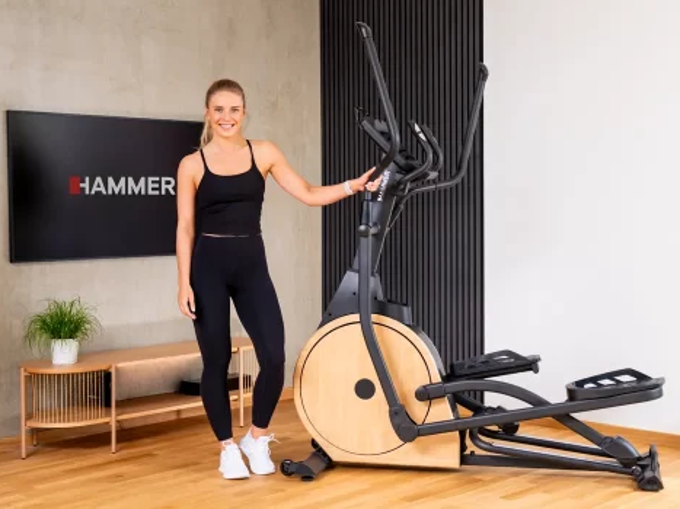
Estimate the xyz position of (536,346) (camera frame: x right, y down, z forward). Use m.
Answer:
(0.98, 0.46, 5.17)

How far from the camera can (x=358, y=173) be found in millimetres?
5968

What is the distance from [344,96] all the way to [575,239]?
5.77 feet

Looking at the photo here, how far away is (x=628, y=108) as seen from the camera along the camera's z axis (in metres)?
4.74

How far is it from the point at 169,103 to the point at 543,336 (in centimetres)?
227

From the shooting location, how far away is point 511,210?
5.23 meters

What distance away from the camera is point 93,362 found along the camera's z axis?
4.77 meters

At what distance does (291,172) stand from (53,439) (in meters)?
1.80

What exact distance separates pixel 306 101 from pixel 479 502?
307cm

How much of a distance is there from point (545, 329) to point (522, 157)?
867 mm

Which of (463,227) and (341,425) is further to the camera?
(463,227)

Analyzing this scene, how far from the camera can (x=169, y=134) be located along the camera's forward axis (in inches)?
213

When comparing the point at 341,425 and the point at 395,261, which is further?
the point at 395,261

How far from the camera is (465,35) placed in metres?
5.41

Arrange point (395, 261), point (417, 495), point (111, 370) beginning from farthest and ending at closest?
point (395, 261), point (111, 370), point (417, 495)

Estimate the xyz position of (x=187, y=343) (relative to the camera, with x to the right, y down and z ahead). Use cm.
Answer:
(-80, 47, 546)

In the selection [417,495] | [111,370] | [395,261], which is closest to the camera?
[417,495]

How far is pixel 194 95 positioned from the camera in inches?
218

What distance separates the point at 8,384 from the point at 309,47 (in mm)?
2608

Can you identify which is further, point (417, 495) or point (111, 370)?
point (111, 370)

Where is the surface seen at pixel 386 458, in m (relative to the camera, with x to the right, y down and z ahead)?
(0.19, 0.82, 4.17)

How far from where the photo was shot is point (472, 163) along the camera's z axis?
541 centimetres

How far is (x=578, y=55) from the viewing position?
4929 mm
